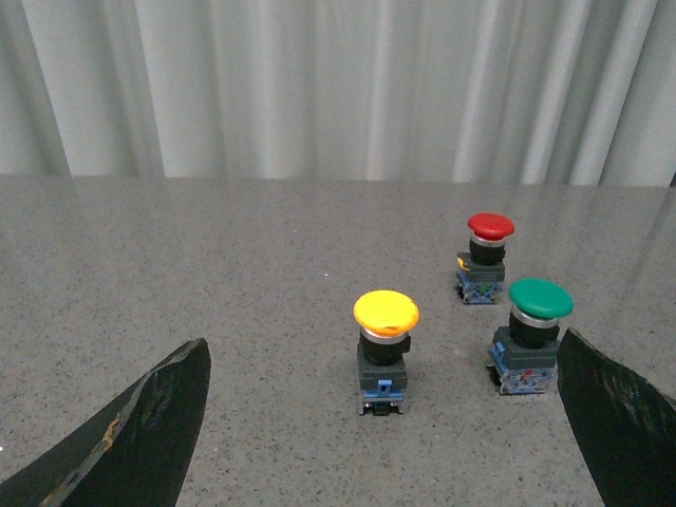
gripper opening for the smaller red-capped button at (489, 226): 3.6 centimetres
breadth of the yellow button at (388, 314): 3.7 centimetres
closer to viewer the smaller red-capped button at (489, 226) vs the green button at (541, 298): The green button
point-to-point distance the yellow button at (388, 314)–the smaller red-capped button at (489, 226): 15.2 centimetres
